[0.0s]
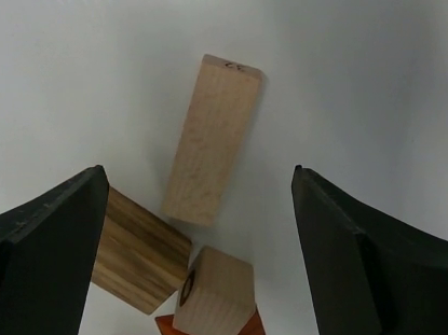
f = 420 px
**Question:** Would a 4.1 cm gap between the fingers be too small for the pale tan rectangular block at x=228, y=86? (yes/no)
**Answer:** no

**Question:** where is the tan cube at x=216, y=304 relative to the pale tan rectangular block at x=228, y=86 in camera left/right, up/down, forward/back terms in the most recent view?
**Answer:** 0.5 cm left, 9.7 cm down, 2.4 cm forward

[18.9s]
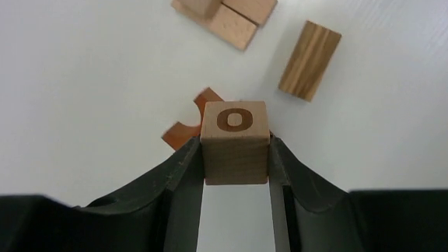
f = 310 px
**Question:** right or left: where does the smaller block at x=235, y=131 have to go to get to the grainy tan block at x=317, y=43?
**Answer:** right

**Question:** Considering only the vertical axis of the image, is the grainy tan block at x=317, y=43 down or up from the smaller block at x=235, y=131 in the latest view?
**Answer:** up

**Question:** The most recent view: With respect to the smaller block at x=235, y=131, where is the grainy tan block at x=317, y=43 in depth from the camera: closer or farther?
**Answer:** farther

